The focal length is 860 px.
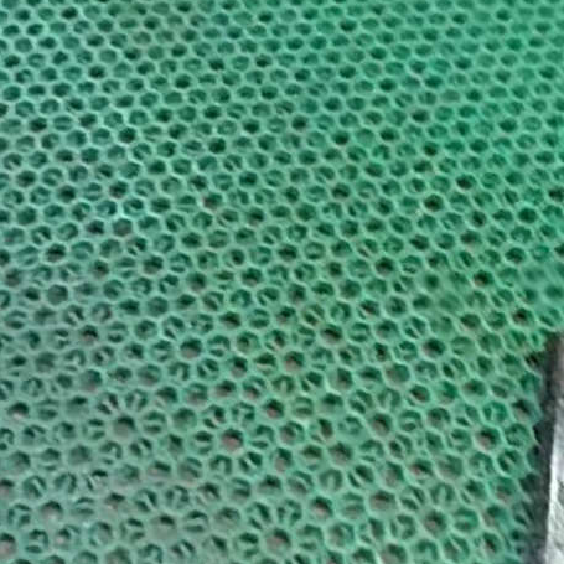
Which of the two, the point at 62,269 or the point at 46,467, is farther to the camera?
the point at 62,269

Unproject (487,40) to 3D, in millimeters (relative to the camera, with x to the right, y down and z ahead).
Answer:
(104, -124, 462)

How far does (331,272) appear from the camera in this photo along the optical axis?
1.258 feet

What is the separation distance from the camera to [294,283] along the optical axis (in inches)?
14.89

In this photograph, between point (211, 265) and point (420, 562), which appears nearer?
point (420, 562)

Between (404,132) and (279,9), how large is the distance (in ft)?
0.32

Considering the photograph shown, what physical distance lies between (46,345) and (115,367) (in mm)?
31

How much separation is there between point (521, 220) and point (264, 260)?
0.401ft

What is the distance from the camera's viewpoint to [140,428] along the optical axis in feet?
1.11

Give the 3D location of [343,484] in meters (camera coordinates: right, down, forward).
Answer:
(0.024, 0.079, 0.338)

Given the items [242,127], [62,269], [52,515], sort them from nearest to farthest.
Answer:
[52,515] → [62,269] → [242,127]

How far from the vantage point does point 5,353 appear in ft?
1.13

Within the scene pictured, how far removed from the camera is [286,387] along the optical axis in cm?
35.4

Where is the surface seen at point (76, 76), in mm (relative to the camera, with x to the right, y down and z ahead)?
(-101, -101, 415)

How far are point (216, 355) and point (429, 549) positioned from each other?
0.364 ft

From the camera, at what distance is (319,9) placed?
0.46 m

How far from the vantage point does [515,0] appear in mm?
474

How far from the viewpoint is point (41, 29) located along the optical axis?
427 mm

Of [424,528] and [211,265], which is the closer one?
[424,528]

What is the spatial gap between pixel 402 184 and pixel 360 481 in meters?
0.15

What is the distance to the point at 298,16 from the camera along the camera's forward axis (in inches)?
17.87

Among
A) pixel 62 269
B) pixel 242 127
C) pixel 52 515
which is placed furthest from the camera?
pixel 242 127

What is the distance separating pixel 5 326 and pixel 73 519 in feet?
0.29
